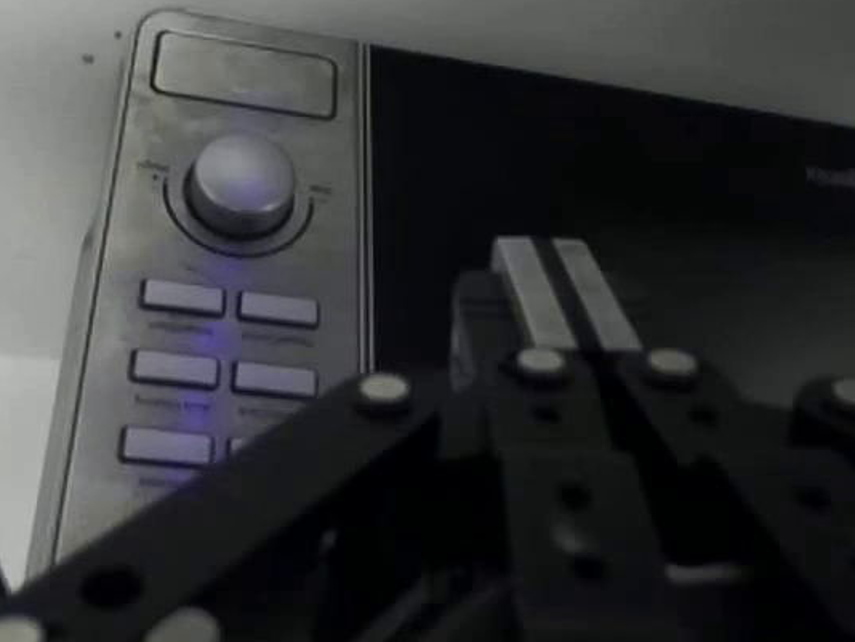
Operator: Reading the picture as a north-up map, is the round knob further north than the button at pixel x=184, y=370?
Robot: yes
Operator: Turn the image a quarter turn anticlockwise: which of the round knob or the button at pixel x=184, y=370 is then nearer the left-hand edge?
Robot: the round knob
